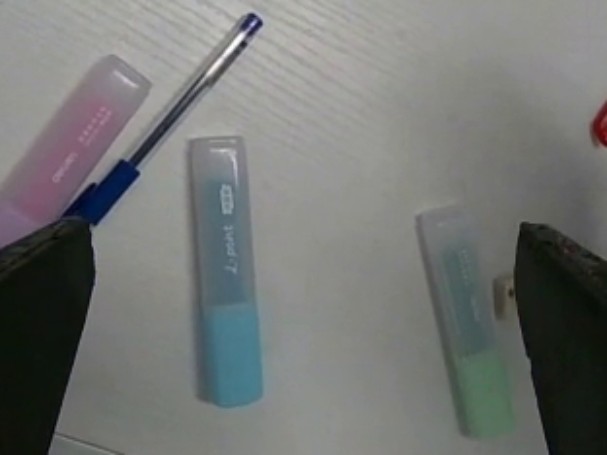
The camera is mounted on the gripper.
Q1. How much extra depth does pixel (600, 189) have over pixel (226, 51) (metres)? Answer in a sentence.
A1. From the viewpoint, pixel (600, 189) is farther than pixel (226, 51) by approximately 0.074 m.

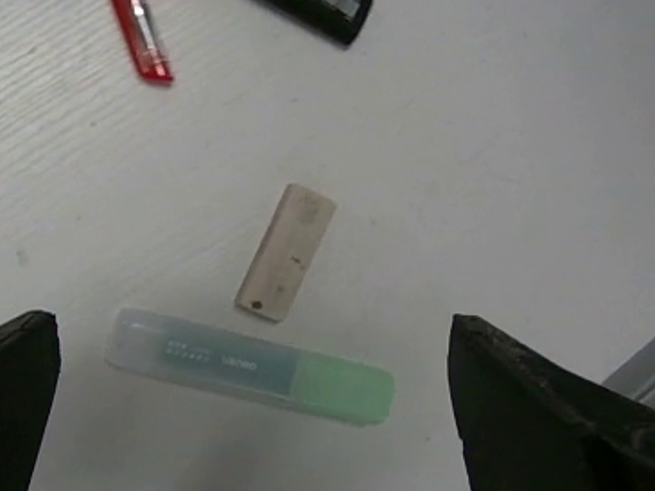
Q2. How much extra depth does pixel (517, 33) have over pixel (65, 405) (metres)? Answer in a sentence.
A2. From the viewpoint, pixel (517, 33) is farther than pixel (65, 405) by approximately 0.062 m.

